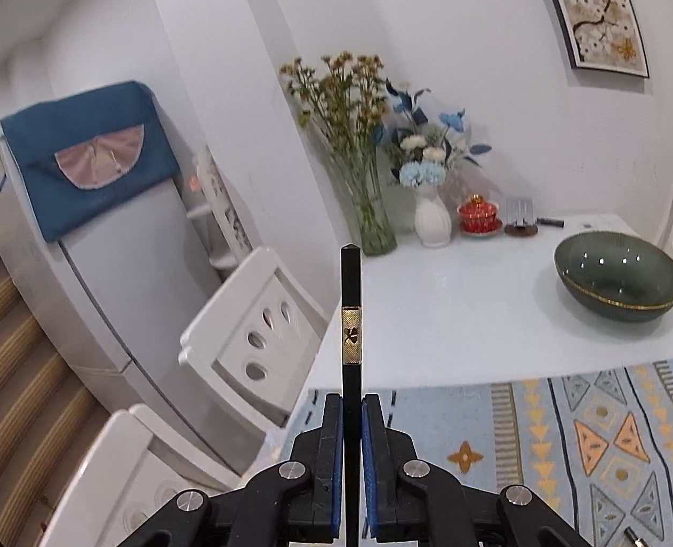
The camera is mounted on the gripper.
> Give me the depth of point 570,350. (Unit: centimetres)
roughly 39.6cm
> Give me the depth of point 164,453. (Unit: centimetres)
roughly 36.4cm
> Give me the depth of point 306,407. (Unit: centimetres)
roughly 47.1cm
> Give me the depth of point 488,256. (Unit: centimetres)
roughly 70.1cm
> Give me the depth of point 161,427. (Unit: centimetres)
roughly 37.4cm
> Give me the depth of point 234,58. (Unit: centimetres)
roughly 61.2cm
